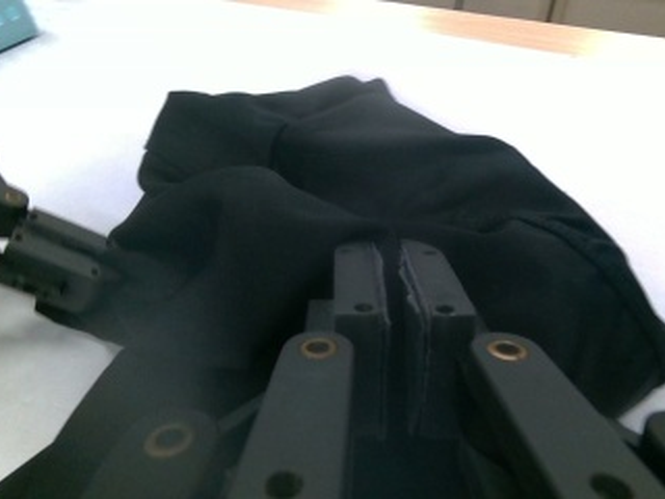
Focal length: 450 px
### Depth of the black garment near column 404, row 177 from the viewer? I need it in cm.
17.2 cm

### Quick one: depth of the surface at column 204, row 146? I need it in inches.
7.5 in

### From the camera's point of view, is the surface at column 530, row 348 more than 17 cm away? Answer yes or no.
no

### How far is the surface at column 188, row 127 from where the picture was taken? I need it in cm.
19.4 cm

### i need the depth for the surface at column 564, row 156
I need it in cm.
23.3 cm

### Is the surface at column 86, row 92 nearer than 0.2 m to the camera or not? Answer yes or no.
no

